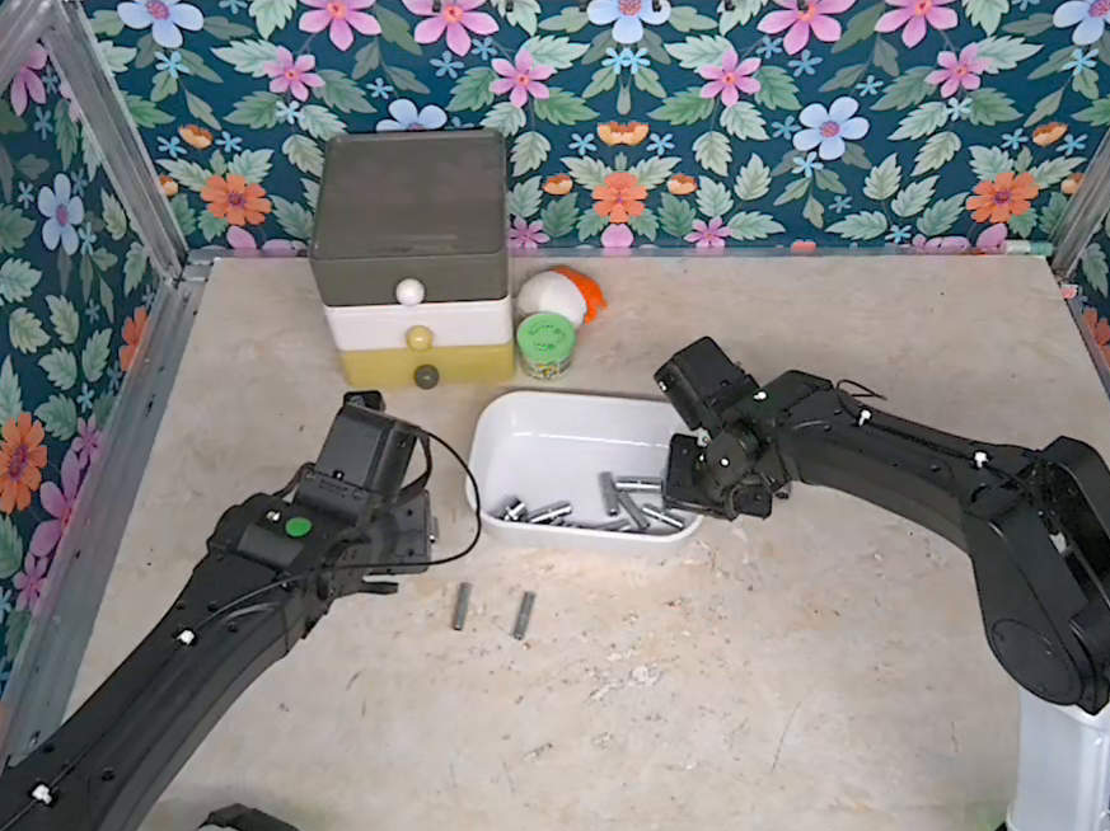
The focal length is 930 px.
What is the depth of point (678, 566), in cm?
95.2
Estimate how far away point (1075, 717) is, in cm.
54.5
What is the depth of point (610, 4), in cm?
99.4
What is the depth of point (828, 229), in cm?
123.9
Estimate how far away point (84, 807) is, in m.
0.43
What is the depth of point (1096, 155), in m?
1.15
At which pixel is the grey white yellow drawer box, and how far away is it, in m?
(411, 250), 0.942 m
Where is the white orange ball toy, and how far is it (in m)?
(563, 291), 1.121 m
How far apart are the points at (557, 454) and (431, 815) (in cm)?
37.4
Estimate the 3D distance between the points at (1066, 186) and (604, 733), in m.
0.88
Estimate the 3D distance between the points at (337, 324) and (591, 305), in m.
0.30
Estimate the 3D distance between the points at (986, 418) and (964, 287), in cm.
20.7
